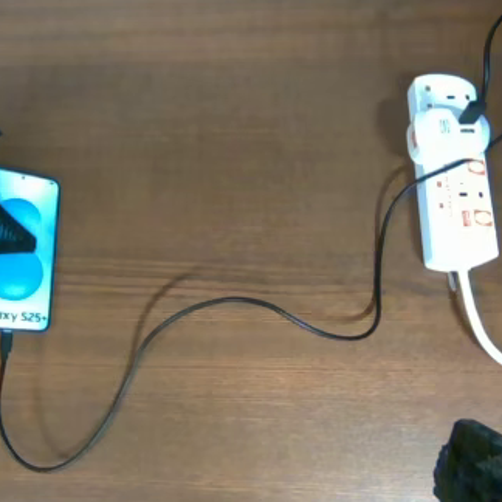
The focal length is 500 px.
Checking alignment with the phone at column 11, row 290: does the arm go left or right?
The phone at column 11, row 290? left.
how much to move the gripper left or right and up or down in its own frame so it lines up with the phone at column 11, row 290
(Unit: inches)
The gripper should go 7.6 inches left and 6.3 inches down.
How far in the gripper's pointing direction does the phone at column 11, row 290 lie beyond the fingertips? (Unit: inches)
Something like 14.0 inches.
